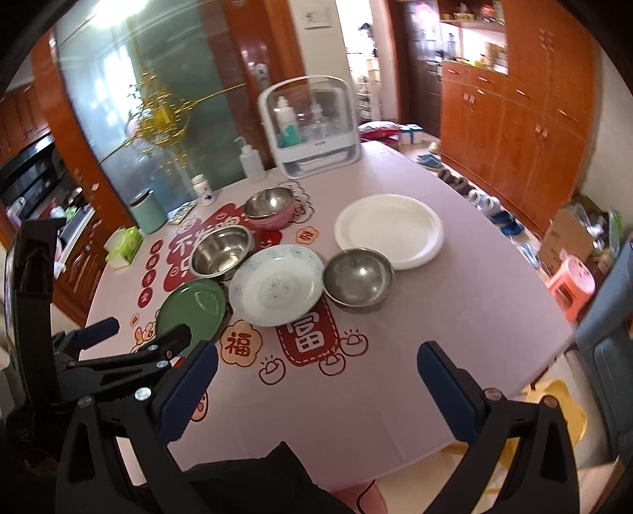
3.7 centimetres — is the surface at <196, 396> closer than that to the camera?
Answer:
nope
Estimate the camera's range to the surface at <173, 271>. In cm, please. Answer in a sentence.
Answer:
The distance from the camera to the surface at <173, 271> is 54.1 centimetres.
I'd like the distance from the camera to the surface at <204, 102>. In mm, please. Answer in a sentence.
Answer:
The surface at <204, 102> appears at a camera distance of 578 millimetres.
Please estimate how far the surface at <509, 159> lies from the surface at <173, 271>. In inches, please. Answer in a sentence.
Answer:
The Euclidean distance from the surface at <509, 159> to the surface at <173, 271> measures 82.4 inches.
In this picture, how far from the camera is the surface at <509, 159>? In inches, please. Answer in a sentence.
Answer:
In this image, the depth of the surface at <509, 159> is roughly 48.2 inches.
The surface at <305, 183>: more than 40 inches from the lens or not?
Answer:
nope
